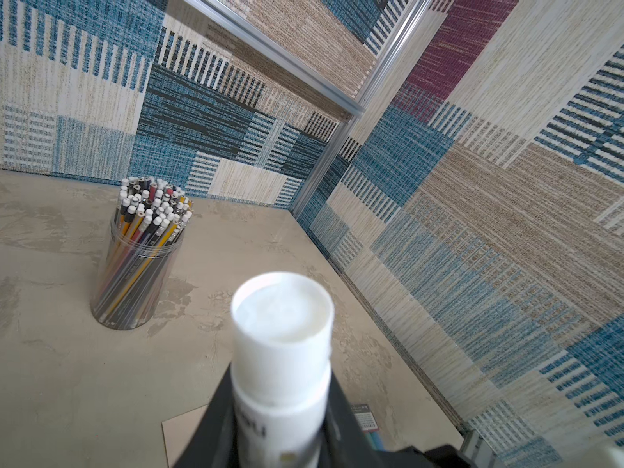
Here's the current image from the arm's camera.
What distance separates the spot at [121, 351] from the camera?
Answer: 31 cm
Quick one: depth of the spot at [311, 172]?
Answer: 92 cm
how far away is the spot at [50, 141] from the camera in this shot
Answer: 42 cm
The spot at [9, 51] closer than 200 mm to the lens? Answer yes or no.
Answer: no
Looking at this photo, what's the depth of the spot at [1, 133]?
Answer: 38 cm
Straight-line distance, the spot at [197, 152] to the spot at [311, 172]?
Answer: 41 cm
